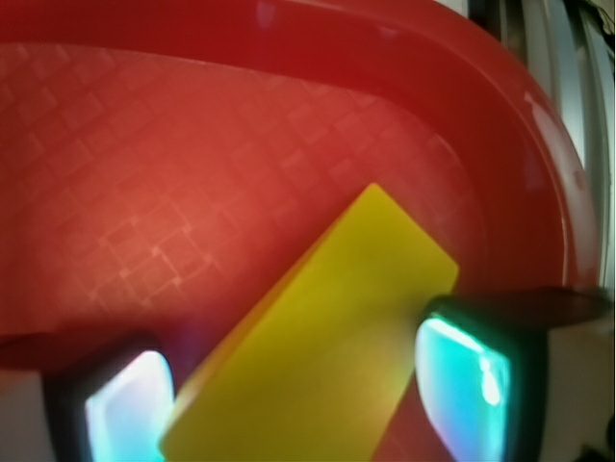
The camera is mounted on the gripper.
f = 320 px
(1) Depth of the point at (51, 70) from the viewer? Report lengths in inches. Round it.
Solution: 3 in
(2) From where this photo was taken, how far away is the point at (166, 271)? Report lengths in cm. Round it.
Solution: 8 cm
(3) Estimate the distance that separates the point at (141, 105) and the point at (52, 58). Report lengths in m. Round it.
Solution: 0.03 m
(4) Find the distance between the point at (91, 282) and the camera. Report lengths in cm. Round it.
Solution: 7 cm
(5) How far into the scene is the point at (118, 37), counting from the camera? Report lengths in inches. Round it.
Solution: 3 in
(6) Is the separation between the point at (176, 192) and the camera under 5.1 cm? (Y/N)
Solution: N
